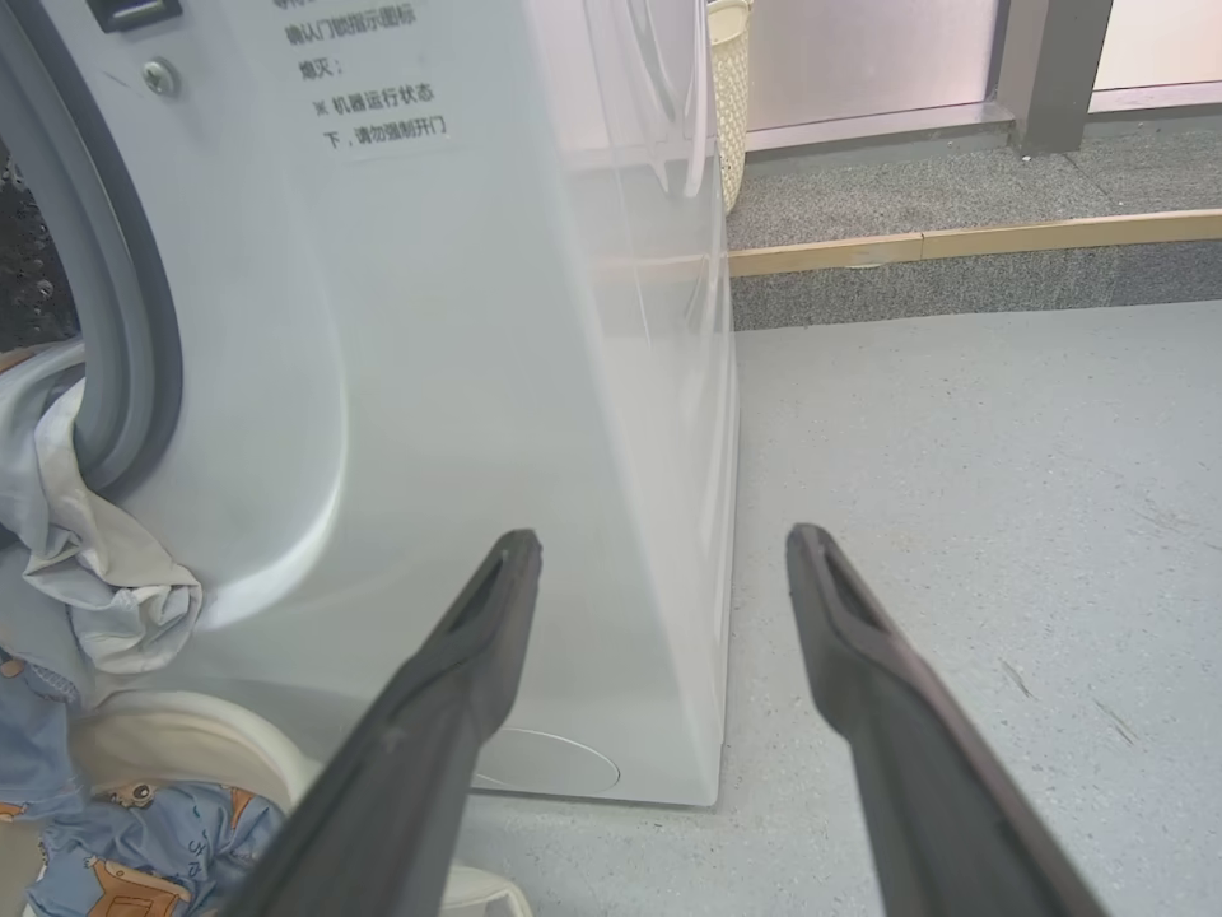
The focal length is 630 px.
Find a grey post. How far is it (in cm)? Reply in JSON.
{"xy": [1036, 46], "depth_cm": 82.4}
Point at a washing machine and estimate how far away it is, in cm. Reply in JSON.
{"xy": [351, 208], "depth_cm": 14.9}
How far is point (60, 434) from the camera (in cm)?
24.6
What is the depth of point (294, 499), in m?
0.26
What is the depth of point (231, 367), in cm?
21.7
